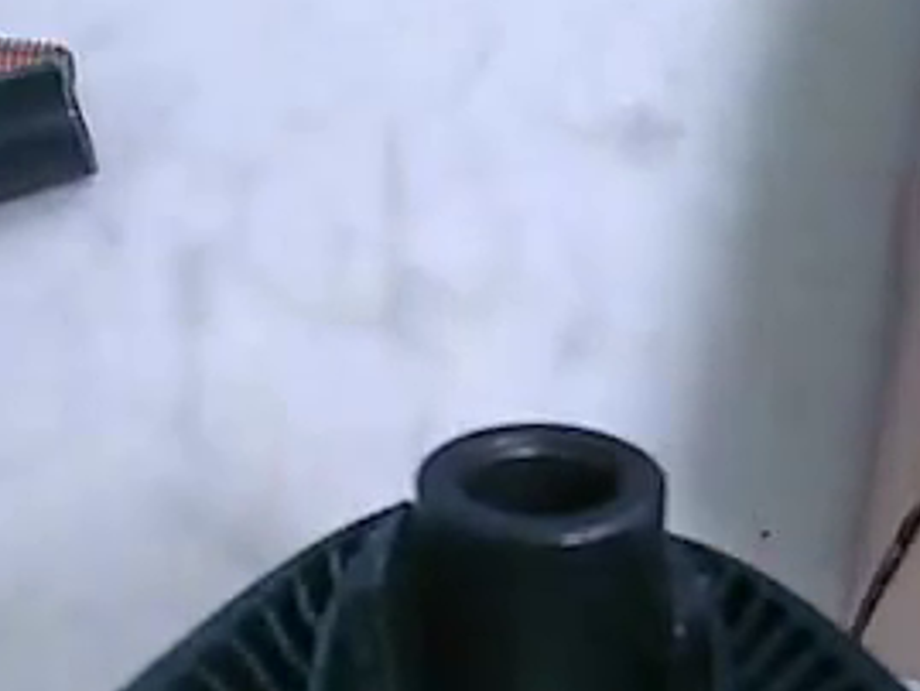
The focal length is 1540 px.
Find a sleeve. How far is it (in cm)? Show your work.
Position in the image: (531, 682)
Edges: (405, 679), (672, 679)
Apparent size = 672 − 405 = 267 px
True size ≈ 2.1 cm
Distance = focal length × true size ÷ apparent size = 1540 × 2.1 ÷ 267 = 12.1 cm
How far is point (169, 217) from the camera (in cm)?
22.8
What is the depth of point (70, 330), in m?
0.218
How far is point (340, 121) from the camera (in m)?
0.238
